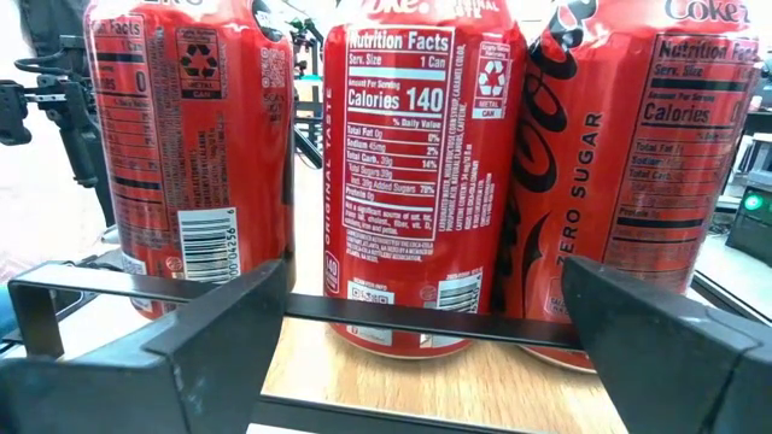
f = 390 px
To center the white label at [208, 224] on the tool axis, the gripper moves 78 mm to the left and 1 mm up.
The end effector points straight at the red canned beverage at [191, 56] after shifting 75 mm to the left and 61 mm up.
The distance separating the red can at [425, 58] from the fingertips is 67 mm.
The forward offset of the white label at [208, 224] from the gripper's fingertips along the tool axis is 43 mm.
For the fingertips to be even with the red canned beverage at [191, 56], the arm must advance 44 mm.
